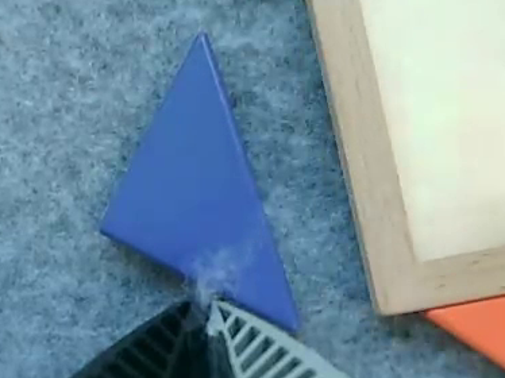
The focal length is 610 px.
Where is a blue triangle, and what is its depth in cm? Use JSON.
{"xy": [184, 207], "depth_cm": 12.2}
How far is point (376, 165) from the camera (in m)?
0.122
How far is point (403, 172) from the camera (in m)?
0.124
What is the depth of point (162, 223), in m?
0.122
